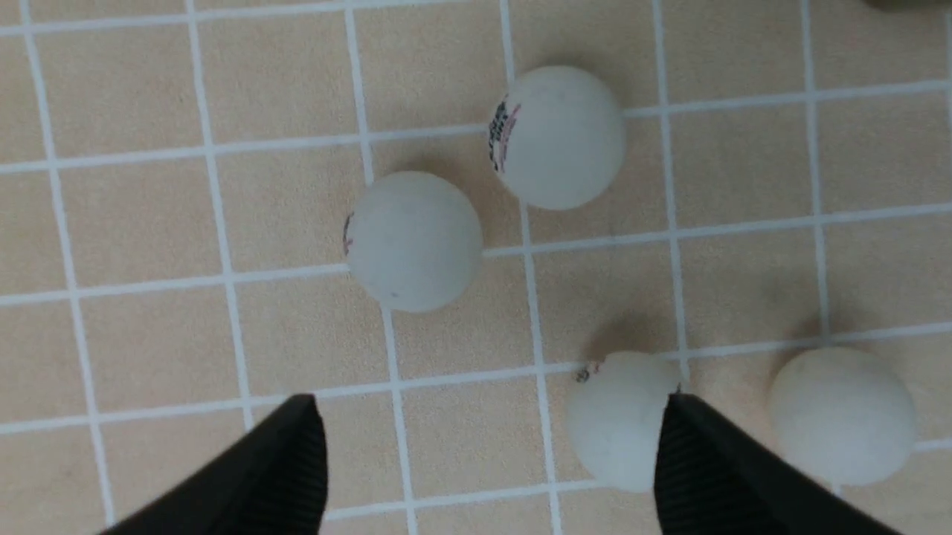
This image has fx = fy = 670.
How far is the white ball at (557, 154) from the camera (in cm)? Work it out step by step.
Real size: about 3.9 cm
Edge pixels: (557, 66), (557, 209)
Apparent size = 209 - 66 = 143 px
Distance = focal length * real size / apparent size = 670 * 3.9 / 143 = 18.3 cm
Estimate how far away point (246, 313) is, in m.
0.213
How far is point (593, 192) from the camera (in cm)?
18.6
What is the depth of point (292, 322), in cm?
21.4
